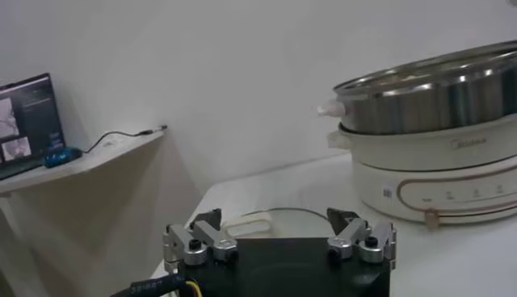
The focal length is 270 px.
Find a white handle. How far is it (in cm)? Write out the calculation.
Position in the image: (333, 108)
Edges: (317, 108), (344, 108)
Apparent size = 344 - 317 = 27 px
Real size: about 4.8 cm
Depth = focal length * real size / apparent size = 270 * 4.8 / 27 = 48.0 cm
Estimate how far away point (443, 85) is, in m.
0.314
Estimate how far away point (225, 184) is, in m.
0.817
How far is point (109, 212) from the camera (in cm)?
92.4
